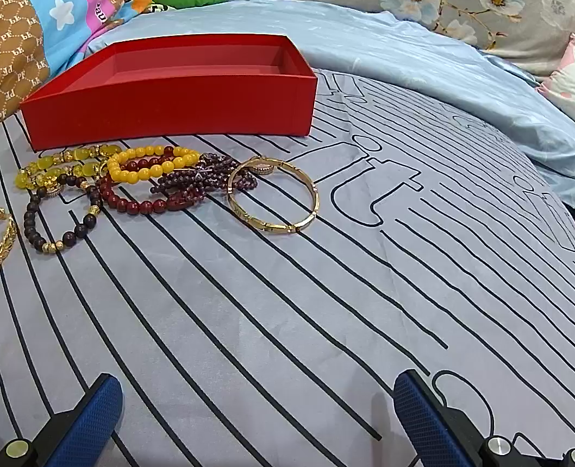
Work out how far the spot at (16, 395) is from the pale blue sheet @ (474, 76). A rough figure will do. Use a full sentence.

The distance separating the spot at (16, 395) and the pale blue sheet @ (474, 76) is roughly 79 cm.

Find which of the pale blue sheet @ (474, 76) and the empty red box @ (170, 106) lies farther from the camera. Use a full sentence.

Of the pale blue sheet @ (474, 76) and the empty red box @ (170, 106), the one sitting further away is the pale blue sheet.

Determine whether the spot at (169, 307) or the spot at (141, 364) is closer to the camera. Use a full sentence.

Of the spot at (141, 364) and the spot at (169, 307), the one nearer the lens is the spot at (141, 364).

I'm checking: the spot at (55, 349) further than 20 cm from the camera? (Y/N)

N.

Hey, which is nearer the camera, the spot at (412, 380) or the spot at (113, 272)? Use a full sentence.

Looking at the spot at (412, 380) and the spot at (113, 272), what sits nearer the lens is the spot at (412, 380).

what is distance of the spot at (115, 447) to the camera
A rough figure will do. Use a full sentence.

From the look of it, the spot at (115, 447) is 9 cm from the camera.

